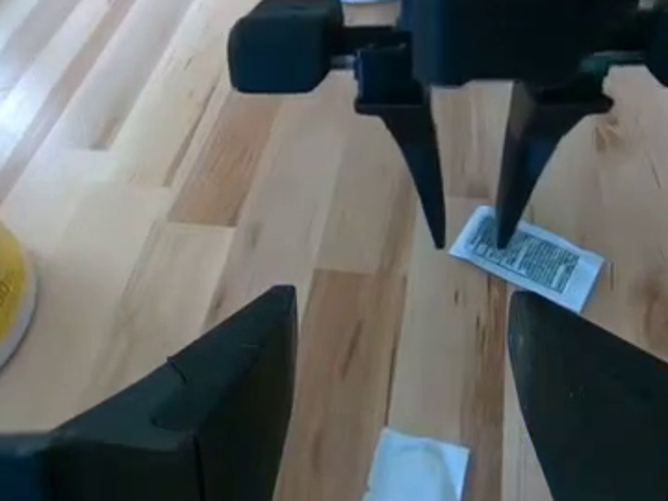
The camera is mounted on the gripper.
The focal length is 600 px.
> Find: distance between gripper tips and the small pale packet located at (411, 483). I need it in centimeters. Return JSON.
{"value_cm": 13.6}
